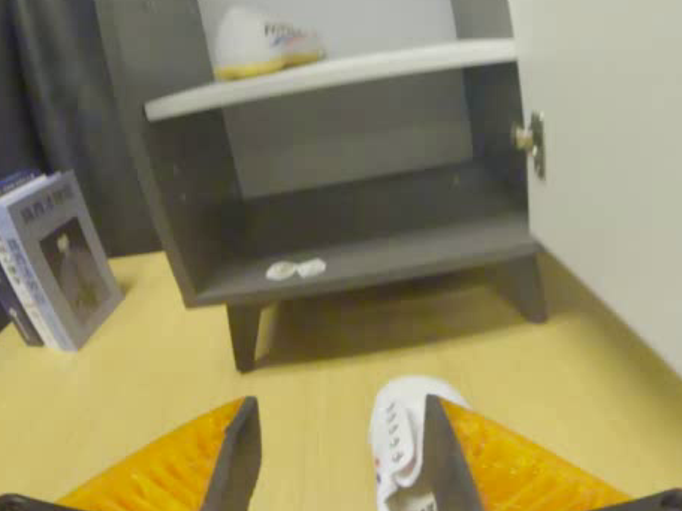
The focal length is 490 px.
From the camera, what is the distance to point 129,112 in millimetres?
371

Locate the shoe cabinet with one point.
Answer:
(296, 29)

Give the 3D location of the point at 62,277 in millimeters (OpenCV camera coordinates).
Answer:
(-384, 43, 601)

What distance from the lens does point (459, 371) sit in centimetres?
48.1

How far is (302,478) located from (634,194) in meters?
0.361

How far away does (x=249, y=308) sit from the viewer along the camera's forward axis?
20.91 inches

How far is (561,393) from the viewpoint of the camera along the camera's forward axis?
41.5 centimetres

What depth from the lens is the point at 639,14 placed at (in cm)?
19.8

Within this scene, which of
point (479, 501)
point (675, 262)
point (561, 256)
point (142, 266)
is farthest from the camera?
point (142, 266)

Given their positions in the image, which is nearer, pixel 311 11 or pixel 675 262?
pixel 675 262

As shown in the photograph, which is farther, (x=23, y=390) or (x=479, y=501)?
(x=23, y=390)

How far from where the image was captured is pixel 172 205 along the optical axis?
0.434 m

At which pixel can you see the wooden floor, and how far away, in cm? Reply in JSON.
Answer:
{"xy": [102, 404], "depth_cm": 50.8}

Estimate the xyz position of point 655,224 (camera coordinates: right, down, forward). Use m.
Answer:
(0.184, -0.016, 0.245)

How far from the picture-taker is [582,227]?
1.119 ft

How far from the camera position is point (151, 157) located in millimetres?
400

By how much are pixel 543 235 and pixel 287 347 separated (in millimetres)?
329

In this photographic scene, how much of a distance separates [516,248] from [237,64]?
1.088 feet

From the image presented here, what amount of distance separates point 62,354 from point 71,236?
195mm
